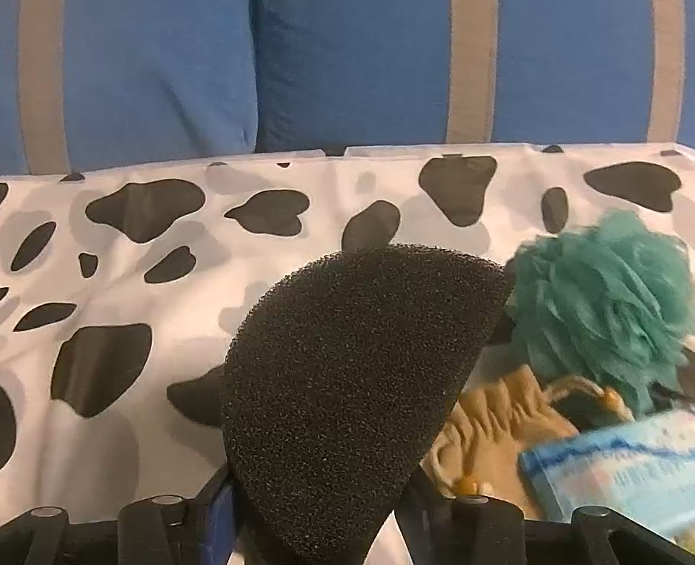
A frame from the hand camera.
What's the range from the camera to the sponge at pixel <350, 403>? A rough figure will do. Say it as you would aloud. One hundred thirty millimetres
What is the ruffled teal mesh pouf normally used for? Lathering soap and washing the body
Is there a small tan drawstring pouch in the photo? Yes, there is.
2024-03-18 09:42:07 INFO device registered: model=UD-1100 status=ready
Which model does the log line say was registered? UD-1100
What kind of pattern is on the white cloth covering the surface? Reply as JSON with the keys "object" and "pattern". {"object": "white cloth", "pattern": "black and grey cow-print patches"}
